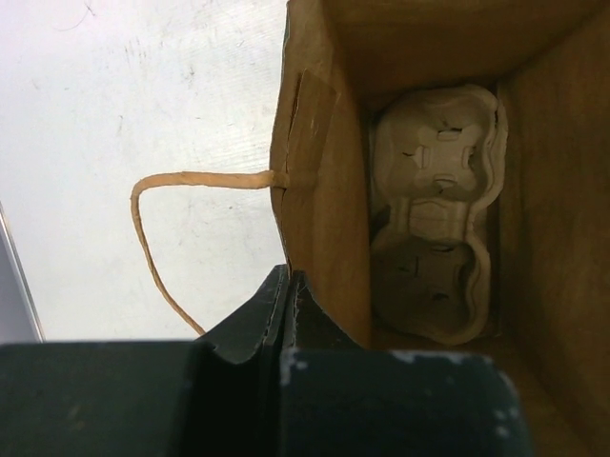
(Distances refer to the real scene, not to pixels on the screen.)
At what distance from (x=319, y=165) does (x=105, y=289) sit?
38.9 cm

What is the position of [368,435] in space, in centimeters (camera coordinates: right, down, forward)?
(0.5, 1.6, 2.9)

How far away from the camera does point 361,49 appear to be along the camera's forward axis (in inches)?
8.08

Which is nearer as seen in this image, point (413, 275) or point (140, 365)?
point (140, 365)

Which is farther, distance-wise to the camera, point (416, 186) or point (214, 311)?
point (214, 311)

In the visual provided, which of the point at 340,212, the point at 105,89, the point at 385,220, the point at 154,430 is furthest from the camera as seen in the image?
the point at 105,89

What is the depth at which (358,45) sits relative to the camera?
0.659ft

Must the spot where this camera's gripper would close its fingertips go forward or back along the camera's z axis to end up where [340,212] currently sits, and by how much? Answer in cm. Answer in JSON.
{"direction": "forward", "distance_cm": 6.3}

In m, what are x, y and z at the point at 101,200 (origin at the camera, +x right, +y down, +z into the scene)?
(-0.235, -0.038, 0.433)

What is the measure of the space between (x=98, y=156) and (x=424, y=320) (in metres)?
0.388

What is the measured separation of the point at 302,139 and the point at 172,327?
369 millimetres

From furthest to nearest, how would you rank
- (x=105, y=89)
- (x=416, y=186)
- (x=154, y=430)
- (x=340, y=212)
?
(x=105, y=89), (x=416, y=186), (x=340, y=212), (x=154, y=430)

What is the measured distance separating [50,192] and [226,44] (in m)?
0.274

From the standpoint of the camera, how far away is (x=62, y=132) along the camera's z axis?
0.428 m

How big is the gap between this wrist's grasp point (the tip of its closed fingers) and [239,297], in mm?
284

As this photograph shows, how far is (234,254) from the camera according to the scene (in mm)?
413

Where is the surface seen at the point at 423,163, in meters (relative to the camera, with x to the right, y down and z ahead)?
(0.096, -0.055, 0.298)

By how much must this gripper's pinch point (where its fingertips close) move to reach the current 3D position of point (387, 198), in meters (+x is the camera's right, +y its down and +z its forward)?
(0.078, -0.047, 0.174)

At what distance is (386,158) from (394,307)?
13.1cm

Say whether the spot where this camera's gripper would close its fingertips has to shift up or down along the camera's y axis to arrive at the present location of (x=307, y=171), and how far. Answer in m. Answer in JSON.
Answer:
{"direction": "up", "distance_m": 0.042}

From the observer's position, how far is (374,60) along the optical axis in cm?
22.3

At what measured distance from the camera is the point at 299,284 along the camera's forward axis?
122 millimetres

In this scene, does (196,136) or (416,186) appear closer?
(416,186)

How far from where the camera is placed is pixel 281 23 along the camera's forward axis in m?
0.364

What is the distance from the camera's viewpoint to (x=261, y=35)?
1.210 feet

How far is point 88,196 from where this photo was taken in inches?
17.15

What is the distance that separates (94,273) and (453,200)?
0.410m
